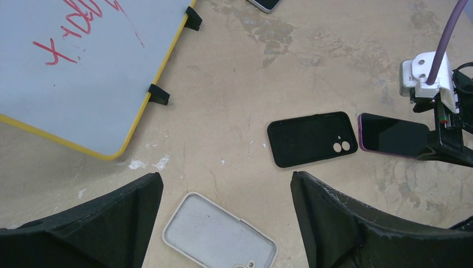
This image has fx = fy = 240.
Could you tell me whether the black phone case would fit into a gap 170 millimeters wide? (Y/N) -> Y
